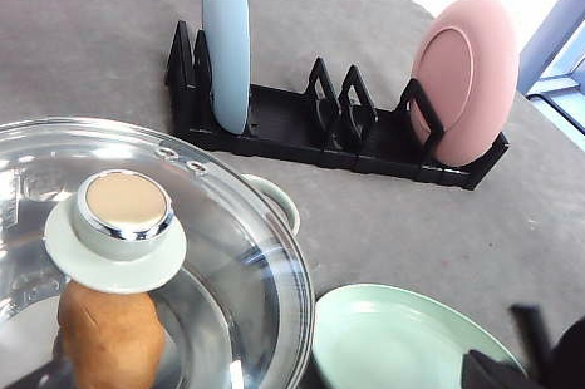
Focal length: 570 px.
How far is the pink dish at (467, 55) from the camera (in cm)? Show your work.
Physical size ≈ 17.2 cm
Edges: (449, 5), (489, 145)
Size in pixels = √((489 - 449)² + (145 - 5)²) = 146 px
Depth = focal length × physical size / size in pixels = 570 × 17.2 / 146 = 67.2 cm
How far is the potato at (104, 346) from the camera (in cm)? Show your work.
Physical size ≈ 6.1 cm
Edges: (62, 339), (161, 356)
Size in pixels = √((161 - 62)² + (356 - 339)²) = 100 px
Depth = focal length × physical size / size in pixels = 570 × 6.1 / 100 = 34.8 cm
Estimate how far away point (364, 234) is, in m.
0.635
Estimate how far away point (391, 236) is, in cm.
64.7
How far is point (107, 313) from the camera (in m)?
0.340
